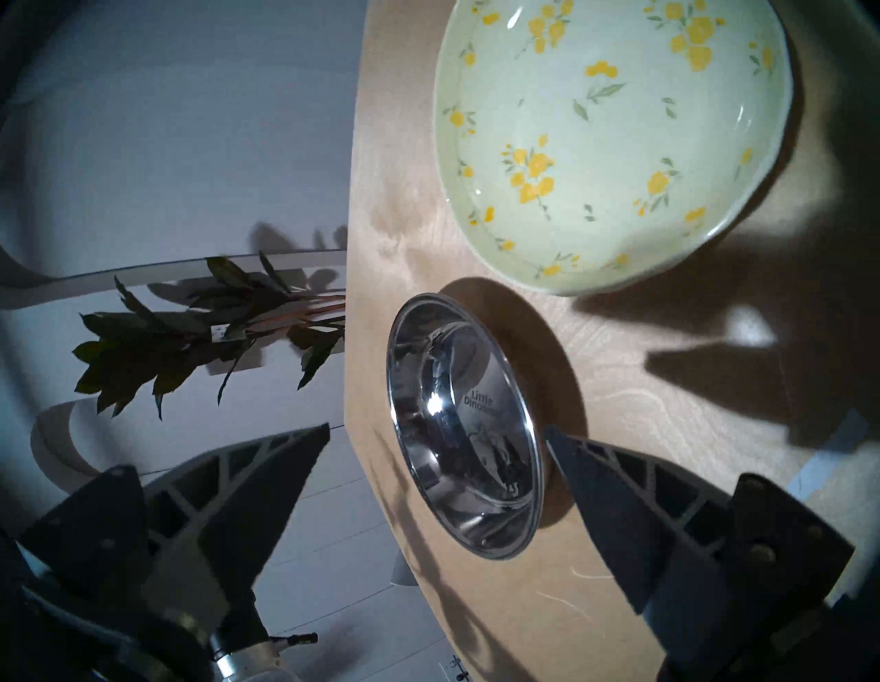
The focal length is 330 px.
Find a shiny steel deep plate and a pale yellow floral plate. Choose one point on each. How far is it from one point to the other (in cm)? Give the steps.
Shiny steel deep plate: pixel (459, 410), depth ~ 29.7 cm
Pale yellow floral plate: pixel (606, 133), depth ~ 13.5 cm
Gap across the image ~ 16.4 cm
Depth gap = 29.7 - 13.5 = 16.2 cm
Straight-line distance = sqrt(gap across the image**2 + depth gap**2) = sqrt(16.4**2 + 16.2**2) = 23.1 cm
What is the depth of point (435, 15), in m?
0.221
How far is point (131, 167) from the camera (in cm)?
101.1
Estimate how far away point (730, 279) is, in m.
0.111
